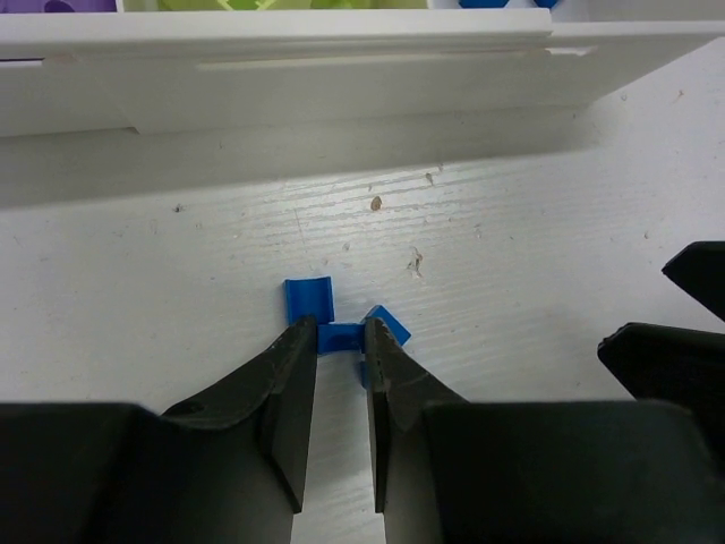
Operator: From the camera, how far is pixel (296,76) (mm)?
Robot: ~121 mm.
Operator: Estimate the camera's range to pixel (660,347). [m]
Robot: ~0.090 m.
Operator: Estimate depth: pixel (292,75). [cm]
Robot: ~12.0 cm.
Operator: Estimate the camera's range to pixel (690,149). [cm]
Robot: ~20.5 cm.
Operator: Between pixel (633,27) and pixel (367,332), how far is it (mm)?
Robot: ~117 mm.
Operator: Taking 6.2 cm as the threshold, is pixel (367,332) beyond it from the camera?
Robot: Yes.
